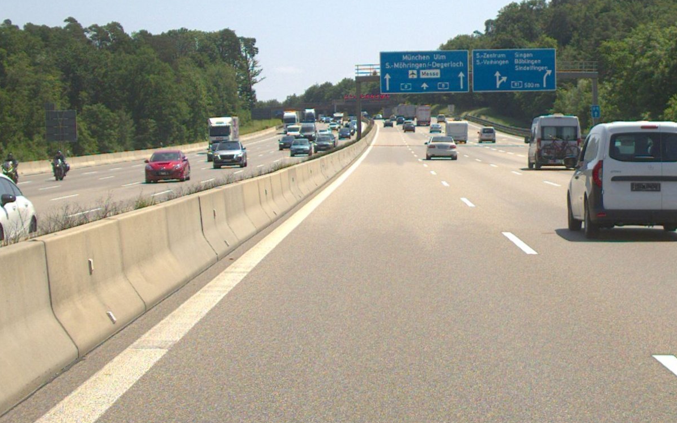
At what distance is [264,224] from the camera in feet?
97.4

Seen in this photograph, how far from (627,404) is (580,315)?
5721 millimetres

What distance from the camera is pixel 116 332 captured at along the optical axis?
47.6 feet

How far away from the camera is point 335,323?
16.1 meters

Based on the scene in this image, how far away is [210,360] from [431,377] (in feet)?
5.47

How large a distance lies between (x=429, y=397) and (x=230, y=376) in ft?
5.01

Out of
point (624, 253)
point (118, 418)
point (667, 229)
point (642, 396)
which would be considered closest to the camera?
point (118, 418)

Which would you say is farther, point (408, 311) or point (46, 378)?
point (408, 311)

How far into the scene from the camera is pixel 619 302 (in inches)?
718

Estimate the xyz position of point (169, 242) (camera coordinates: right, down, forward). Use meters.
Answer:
(-1.65, 0.30, 19.12)

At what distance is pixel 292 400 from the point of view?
11.3 m

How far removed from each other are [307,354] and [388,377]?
1.38 meters

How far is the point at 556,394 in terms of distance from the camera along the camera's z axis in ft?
38.6

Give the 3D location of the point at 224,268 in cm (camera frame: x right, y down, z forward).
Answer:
(-130, 65, 2216)

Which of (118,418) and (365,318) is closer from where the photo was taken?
(118,418)

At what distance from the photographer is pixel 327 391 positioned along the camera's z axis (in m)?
11.8

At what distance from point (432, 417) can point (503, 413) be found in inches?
18.2

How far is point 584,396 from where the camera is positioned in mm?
11562

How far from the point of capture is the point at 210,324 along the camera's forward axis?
52.0 feet

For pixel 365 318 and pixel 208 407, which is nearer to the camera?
pixel 208 407

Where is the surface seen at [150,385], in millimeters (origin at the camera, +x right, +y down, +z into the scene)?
(-1152, 1061, 12030)

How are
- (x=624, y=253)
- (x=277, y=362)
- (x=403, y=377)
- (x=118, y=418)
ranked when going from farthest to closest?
1. (x=624, y=253)
2. (x=277, y=362)
3. (x=403, y=377)
4. (x=118, y=418)

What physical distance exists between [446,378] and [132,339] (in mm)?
3146
